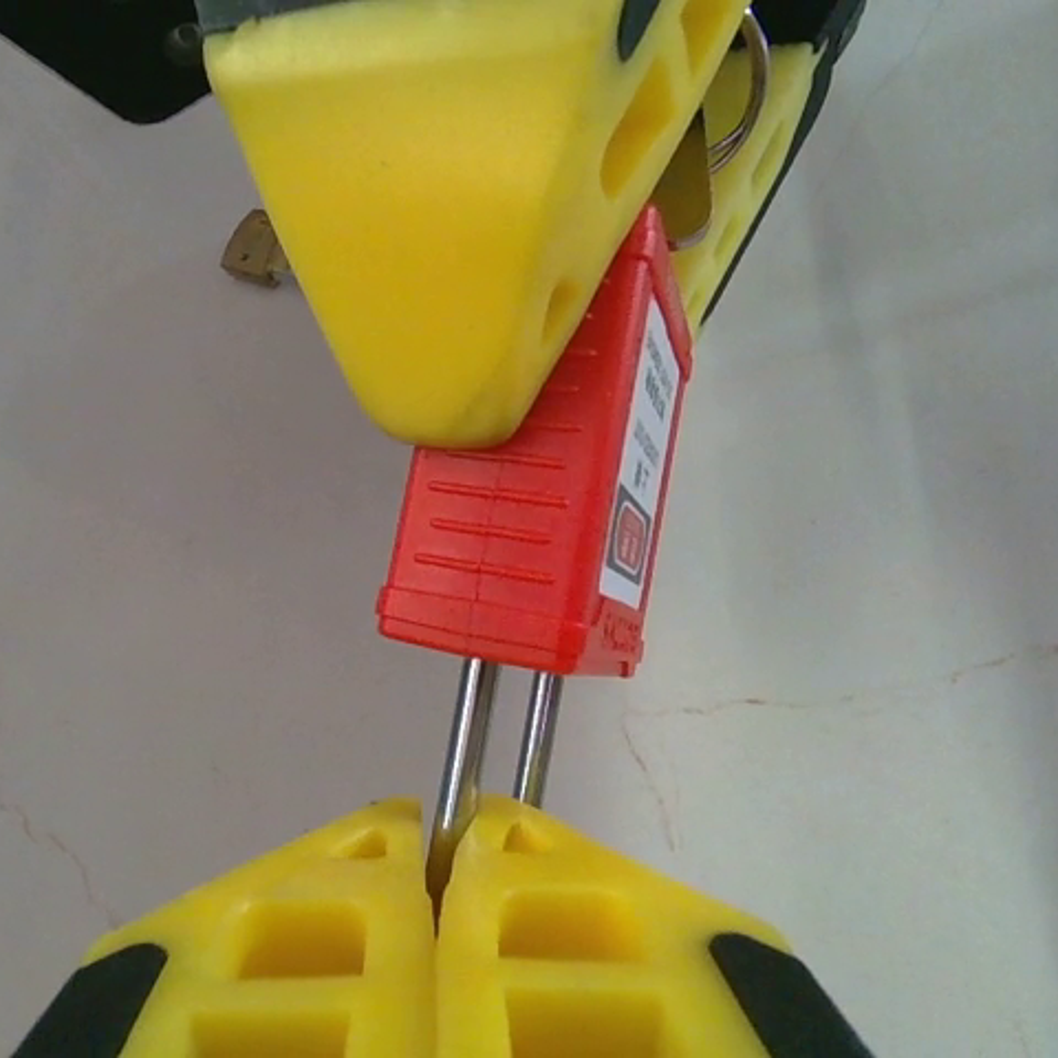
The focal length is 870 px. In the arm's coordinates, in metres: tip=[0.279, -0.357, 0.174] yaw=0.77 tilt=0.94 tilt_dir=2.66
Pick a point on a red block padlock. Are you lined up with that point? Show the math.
Red block padlock: at (530, 519)
Spot straight below the gripper: (683, 884)
Offset right in the picture ≈ 0.019 m, ignoring height (the point only appears left of the landing spot because of the viewpoint)
Offset up in the picture ≈ 0.026 m
Picture right, in the arm's axes = (cos(yaw), sin(yaw)) = (cos(0.77), sin(0.77)) = (0.718, 0.696)
Picture up, in the arm's axes = (-sin(yaw), cos(yaw)) = (-0.696, 0.718)
Move = offset right × picture right + offset up × picture up = 0.019 × (0.718, 0.696) + 0.026 × (-0.696, 0.718) = (-0.004, 0.032) m
Target = tip + move = (0.279, -0.357) + (-0.004, 0.032) = (0.275, -0.325) m
Distance to move = √((-0.004)² + 0.032²) = 0.032 m
Lined up (within 0.02 m)? 0.032 ≥ 0.02, so no
